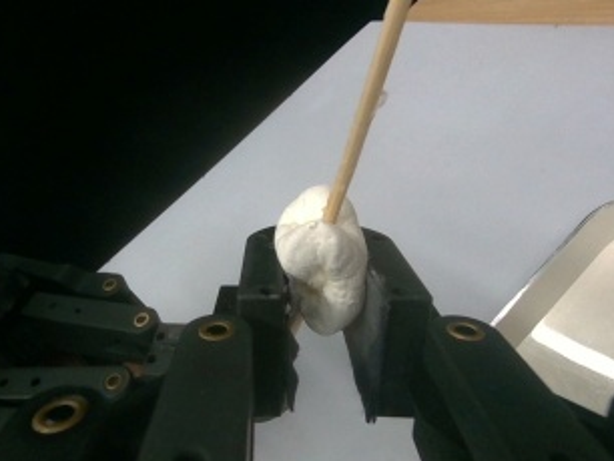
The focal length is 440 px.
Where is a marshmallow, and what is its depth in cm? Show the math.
Pixel: (322, 249)
Edge pixels: (287, 272), (366, 245)
Apparent size = √((366 − 287)² + (272 − 245)²) = 83 px
Actual size ≈ 1.6 cm
Depth = focal length × actual size ÷ apparent size = 440 × 1.6 ÷ 83 = 8.5 cm
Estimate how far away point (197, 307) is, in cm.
32.1
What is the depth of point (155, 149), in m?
0.791
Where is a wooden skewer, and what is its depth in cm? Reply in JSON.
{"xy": [334, 203], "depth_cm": 8.0}
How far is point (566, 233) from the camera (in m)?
0.218
